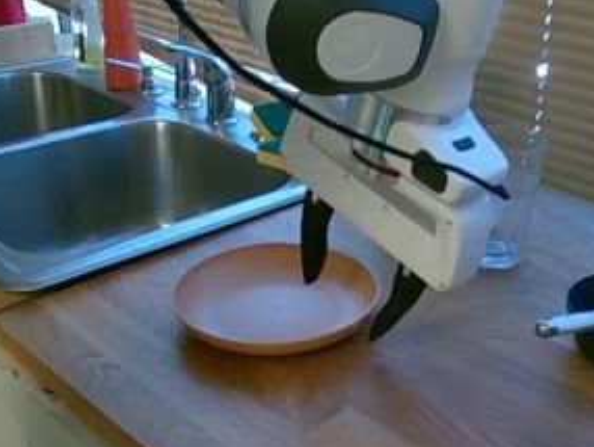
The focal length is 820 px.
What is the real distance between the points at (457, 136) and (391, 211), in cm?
7.9
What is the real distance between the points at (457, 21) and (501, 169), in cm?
11.0
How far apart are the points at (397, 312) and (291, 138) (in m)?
0.168
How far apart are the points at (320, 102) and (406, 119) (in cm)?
10.5
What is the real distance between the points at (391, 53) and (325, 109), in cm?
14.9
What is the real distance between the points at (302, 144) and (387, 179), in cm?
9.2
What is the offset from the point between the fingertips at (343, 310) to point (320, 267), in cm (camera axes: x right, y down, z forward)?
-2.1, -3.9, 0.6
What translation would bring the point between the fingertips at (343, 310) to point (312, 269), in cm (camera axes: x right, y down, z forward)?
-2.8, -3.7, -0.2
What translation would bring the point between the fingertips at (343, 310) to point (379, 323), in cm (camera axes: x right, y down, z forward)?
3.0, 1.1, -4.3
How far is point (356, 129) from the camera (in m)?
0.585
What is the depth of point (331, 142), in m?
0.647
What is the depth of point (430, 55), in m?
0.520
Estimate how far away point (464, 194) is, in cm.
55.9
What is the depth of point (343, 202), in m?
0.656
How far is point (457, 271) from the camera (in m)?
0.596
